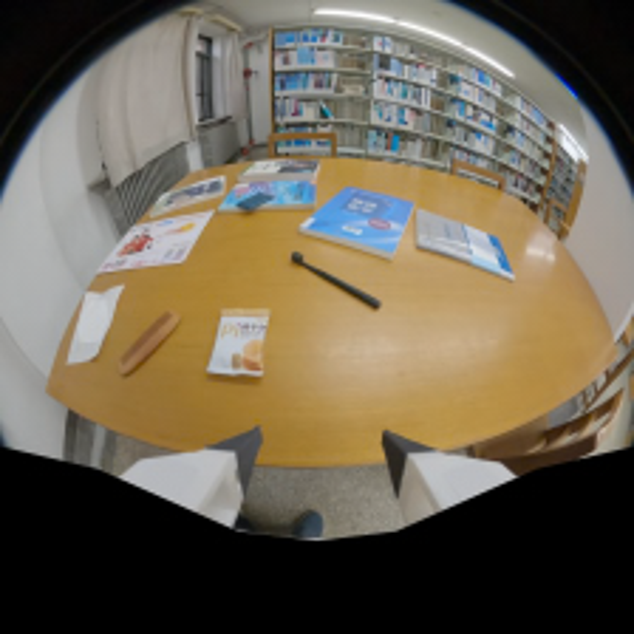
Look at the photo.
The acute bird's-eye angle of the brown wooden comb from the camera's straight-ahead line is 34 degrees.
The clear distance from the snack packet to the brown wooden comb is 7 centimeters.
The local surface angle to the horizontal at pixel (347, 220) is 0 degrees.
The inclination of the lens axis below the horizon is 51 degrees.
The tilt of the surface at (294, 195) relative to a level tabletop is 1 degree.
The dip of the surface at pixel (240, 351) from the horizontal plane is 4 degrees.
